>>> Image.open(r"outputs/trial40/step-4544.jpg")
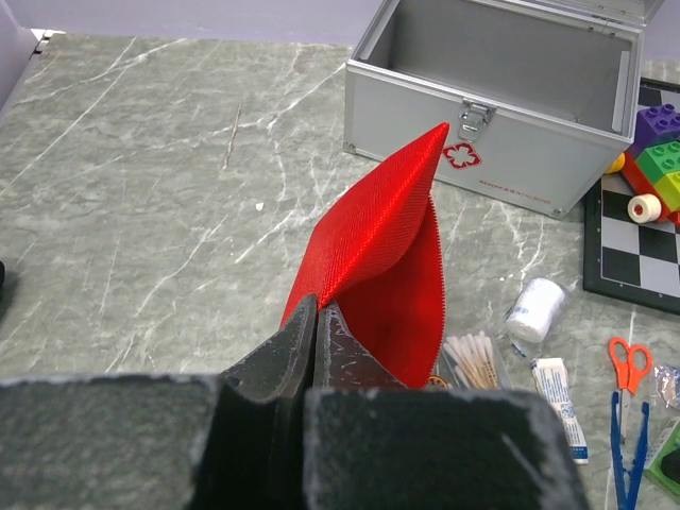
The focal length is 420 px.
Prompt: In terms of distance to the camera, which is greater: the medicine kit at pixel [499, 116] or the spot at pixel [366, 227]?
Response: The medicine kit at pixel [499, 116].

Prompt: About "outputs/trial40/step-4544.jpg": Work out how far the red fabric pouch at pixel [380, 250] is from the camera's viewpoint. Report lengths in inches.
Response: About 6.1 inches.

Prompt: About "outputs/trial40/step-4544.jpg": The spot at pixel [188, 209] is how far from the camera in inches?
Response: 17.2 inches.

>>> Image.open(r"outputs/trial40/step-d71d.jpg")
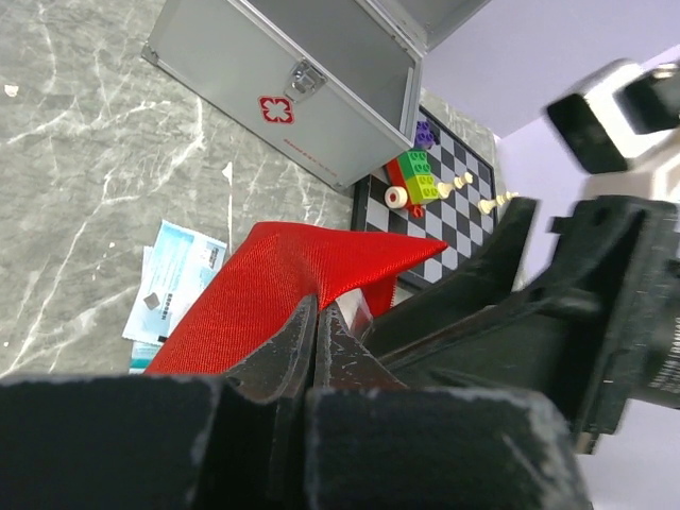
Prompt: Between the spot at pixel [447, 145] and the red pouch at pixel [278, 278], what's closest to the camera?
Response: Going with the red pouch at pixel [278, 278].

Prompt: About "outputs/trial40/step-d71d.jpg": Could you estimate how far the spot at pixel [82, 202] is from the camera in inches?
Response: Close to 12.5 inches.

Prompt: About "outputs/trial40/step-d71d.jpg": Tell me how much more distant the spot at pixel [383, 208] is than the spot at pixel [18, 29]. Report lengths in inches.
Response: 7.7 inches, approximately.

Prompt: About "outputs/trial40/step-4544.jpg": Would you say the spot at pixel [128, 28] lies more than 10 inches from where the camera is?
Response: yes

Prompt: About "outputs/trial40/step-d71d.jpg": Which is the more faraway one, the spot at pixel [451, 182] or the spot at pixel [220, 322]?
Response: The spot at pixel [451, 182] is farther.

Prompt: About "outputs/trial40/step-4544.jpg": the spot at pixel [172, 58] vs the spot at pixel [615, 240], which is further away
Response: The spot at pixel [172, 58] is more distant.

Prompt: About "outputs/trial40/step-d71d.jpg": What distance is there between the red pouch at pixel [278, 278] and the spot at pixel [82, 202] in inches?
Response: My estimate is 8.9 inches.

